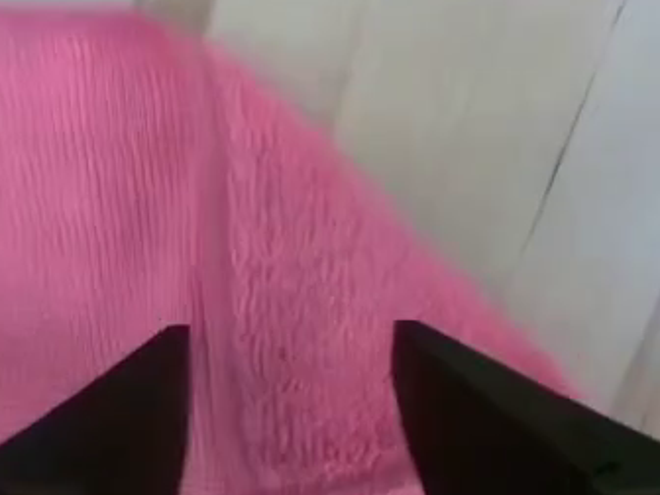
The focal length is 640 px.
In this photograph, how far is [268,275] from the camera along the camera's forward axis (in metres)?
0.12

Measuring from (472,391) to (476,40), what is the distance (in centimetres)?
7.5

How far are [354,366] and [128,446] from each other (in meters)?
0.07

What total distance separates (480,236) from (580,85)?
0.116ft

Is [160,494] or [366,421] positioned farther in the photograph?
[366,421]

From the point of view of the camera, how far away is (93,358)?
0.12 m

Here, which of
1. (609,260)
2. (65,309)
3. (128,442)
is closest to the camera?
(128,442)

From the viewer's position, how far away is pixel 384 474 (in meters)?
0.13

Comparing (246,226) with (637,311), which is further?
(637,311)

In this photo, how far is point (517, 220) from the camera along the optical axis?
13.7 centimetres

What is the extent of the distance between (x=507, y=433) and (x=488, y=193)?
0.07 meters

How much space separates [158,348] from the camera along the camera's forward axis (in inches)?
3.54

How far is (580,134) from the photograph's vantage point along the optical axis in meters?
0.14

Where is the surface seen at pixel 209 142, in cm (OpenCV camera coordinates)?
(-2.2, -1.9, 11.4)

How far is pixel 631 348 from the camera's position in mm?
149

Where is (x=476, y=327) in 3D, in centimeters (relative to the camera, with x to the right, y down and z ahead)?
(3.0, 1.7, 13.9)

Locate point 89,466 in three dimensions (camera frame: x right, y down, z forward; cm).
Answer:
(-2.3, 2.1, 5.7)

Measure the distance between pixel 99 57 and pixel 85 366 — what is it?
0.191ft

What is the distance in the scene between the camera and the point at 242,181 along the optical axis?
11.6 centimetres

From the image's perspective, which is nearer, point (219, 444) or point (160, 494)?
point (160, 494)

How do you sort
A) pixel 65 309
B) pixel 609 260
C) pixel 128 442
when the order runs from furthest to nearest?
pixel 609 260, pixel 65 309, pixel 128 442

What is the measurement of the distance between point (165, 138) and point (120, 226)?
0.060ft

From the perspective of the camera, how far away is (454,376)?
0.282ft
